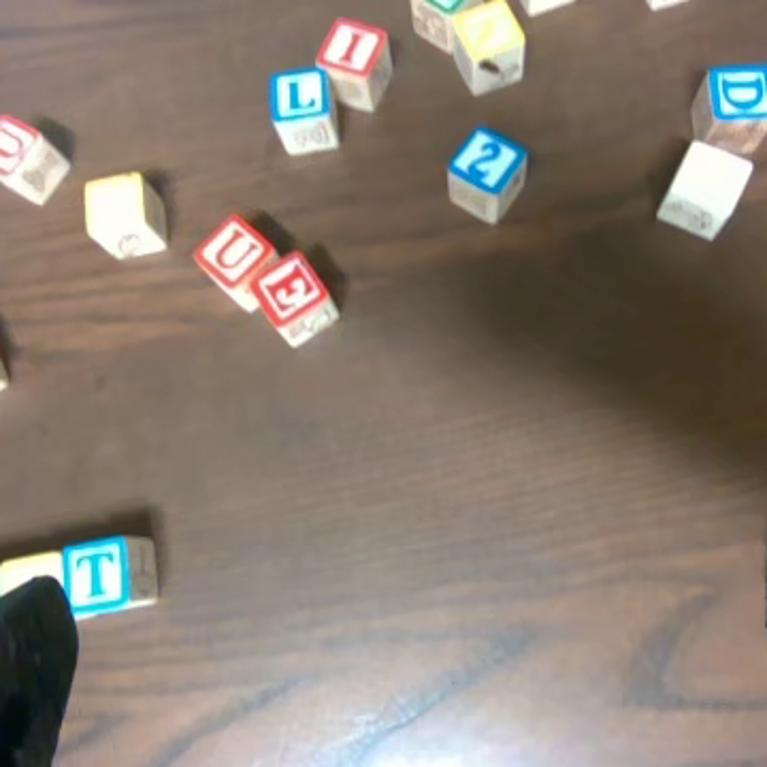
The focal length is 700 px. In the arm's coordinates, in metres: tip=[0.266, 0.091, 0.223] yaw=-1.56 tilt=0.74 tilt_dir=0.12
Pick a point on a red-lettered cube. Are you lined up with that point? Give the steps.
Red-lettered cube: at (292, 290)
Where the gripper would land if lowered vertically: (464, 612)
Error right in the image: about -0.077 m
Error up in the image: about 0.146 m
Image right, in the arm's axes = (cos(yaw), sin(yaw)) = (cos(-1.56), sin(-1.56)) = (0.011, -1.000)
Image up, in the arm's axes = (-sin(yaw), cos(yaw)) = (1.000, 0.011)
Move = error right * image right + error up * image up = -0.077 * (0.011, -1.000) + 0.146 * (1.000, 0.011) = (0.145, 0.079) m
Goal = tip + move = (0.266, 0.091) + (0.145, 0.079) = (0.411, 0.170) m
Distance to move = sqrt(0.145^2 + 0.079^2) = 0.165 m
Lined up (within 0.02 m)? 0.165 >= 0.02, so no
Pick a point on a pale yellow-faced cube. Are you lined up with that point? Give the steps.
Pale yellow-faced cube: at (126, 214)
Where the gripper would land if lowered vertically: (464, 612)
Error right in the image: about -0.166 m
Error up in the image: about 0.190 m
Image right, in the arm's axes = (cos(yaw), sin(yaw)) = (cos(-1.56), sin(-1.56)) = (0.011, -1.000)
Image up, in the arm's axes = (-sin(yaw), cos(yaw)) = (1.000, 0.011)
Move = error right * image right + error up * image up = -0.166 * (0.011, -1.000) + 0.190 * (1.000, 0.011) = (0.188, 0.168) m
Goal = tip + move = (0.266, 0.091) + (0.188, 0.168) = (0.454, 0.259) m
Distance to move = sqrt(0.188^2 + 0.168^2) = 0.252 m
Lined up (within 0.02 m)? 0.252 >= 0.02, so no
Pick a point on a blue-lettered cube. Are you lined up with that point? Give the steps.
Blue-lettered cube: at (738, 107)
Where the gripper would land if lowered vertically: (464, 612)
Error right in the image: about 0.138 m
Error up in the image: about 0.235 m
Image right, in the arm's axes = (cos(yaw), sin(yaw)) = (cos(-1.56), sin(-1.56)) = (0.011, -1.000)
Image up, in the arm's axes = (-sin(yaw), cos(yaw)) = (1.000, 0.011)
Move = error right * image right + error up * image up = 0.138 * (0.011, -1.000) + 0.235 * (1.000, 0.011) = (0.237, -0.135) m
Goal = tip + move = (0.266, 0.091) + (0.237, -0.135) = (0.503, -0.044) m
Distance to move = sqrt(0.237^2 + (-0.135)^2) = 0.273 m
Lined up (within 0.02 m)? 0.273 >= 0.02, so no
